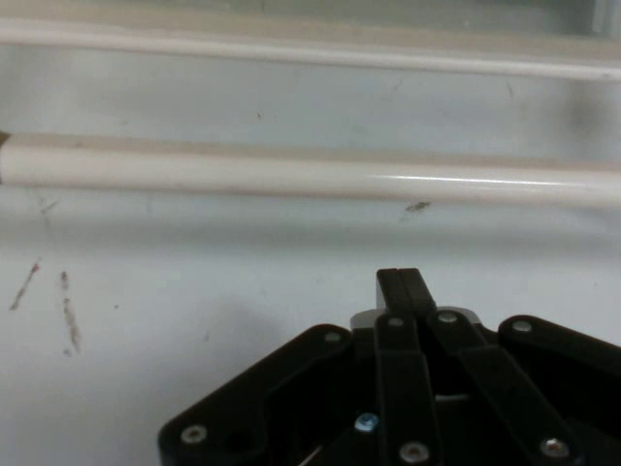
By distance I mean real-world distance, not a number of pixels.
point-to-point distance pixel [504, 242]–pixel [507, 282] - 0.026 meters.
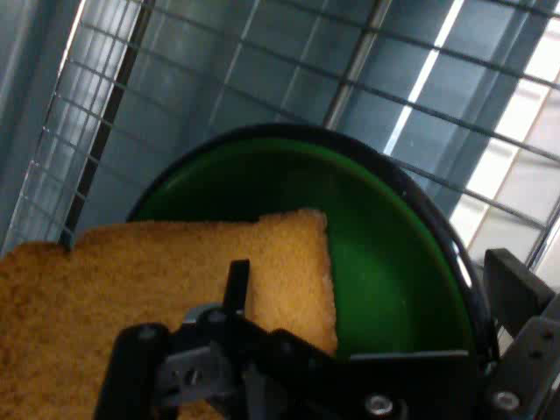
point-to-point distance pixel [90, 191]–pixel [325, 160] - 0.277 meters.
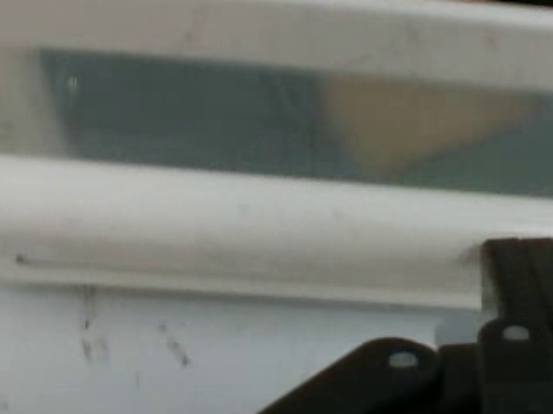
point-to-point distance pixel [98, 355]–pixel [87, 413] - 0.028 meters.
